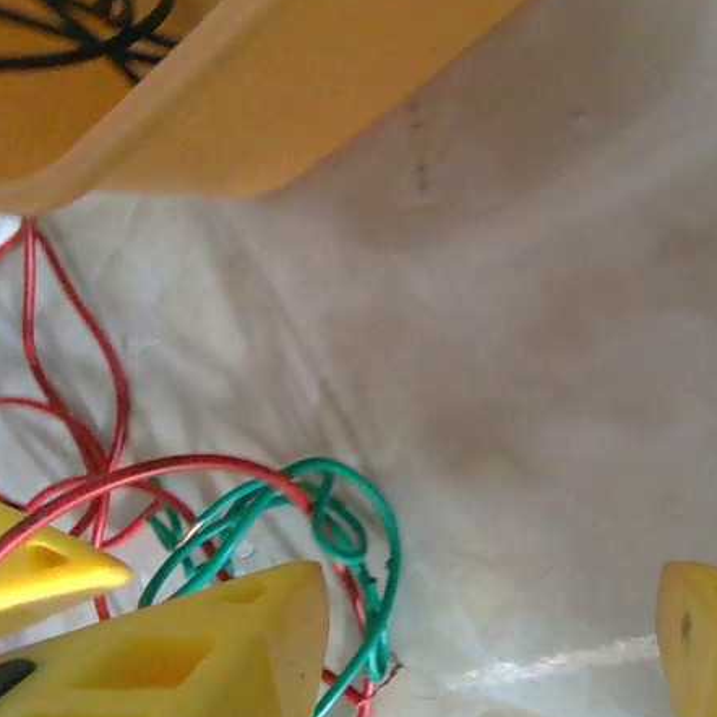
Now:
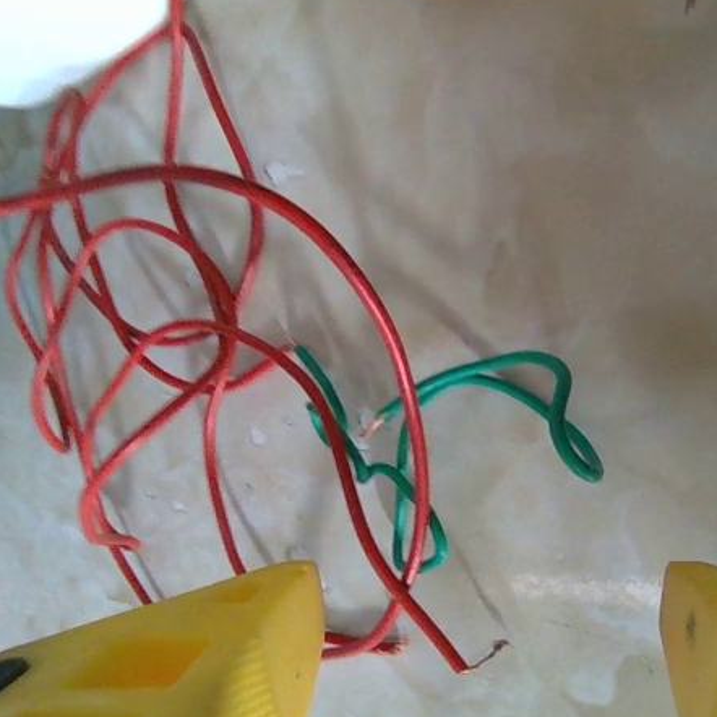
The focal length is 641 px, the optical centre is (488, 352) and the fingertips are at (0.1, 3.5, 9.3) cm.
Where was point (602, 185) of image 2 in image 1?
[387, 328]
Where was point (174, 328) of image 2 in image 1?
[50, 491]
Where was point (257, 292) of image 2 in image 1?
[128, 450]
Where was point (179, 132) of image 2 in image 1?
[41, 318]
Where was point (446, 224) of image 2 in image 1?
[274, 374]
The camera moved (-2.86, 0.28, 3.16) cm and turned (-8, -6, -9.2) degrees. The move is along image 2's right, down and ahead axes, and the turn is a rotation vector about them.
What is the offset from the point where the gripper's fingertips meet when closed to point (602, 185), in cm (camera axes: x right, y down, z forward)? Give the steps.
Match in image 1: (387, 328)
Lens distortion: small
With the camera's turn undone = (387, 328) rotated by (8, 6, 9.2) degrees = (466, 228)
Shift in x = 466 − 602 = -136 px
Pixels from centre = 466 − 488 = -22 px
Depth = (focal length × move right − pixels from centre × move ahead) / shift = (641 × (-2.86) − (-22) × 3.16) / (-136) = (-1833.26 − (-69.52)) / (-136) = -1763.74 / (-136) = 13.0 cm
Right of the camera = (x − centre x) × depth / focal length = (602 − 488) × 13.0 / 641 = 2.3 cm
Down from the camera = (y − centre y) × depth / focal length = (185 − 352) × 13.0 / 641 = -3.4 cm
From the fingertips = (right, down, depth) − fingertips = (2.3, -3.4, 13.0) − (0.1, 3.5, 9.3) = (2.2, -6.9, 3.7) cm
If I closed now, would that point be between the fingertips? no
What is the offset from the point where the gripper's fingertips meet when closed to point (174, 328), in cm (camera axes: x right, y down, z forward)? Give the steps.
Match in image 1: (50, 491)
Lens distortion: too large to triangulate
Depth by eye ≈ 19.5 cm
Right of the camera ≈ -9.7 cm
Down from the camera ≈ -0.7 cm
From the fingertips = (right, down, depth) − fingertips = (-9.7, -0.7, 19.5) − (0.1, 3.5, 9.3) = (-9.8, -4.2, 10.2) cm
If I closed now, would that point be between the fingertips? no
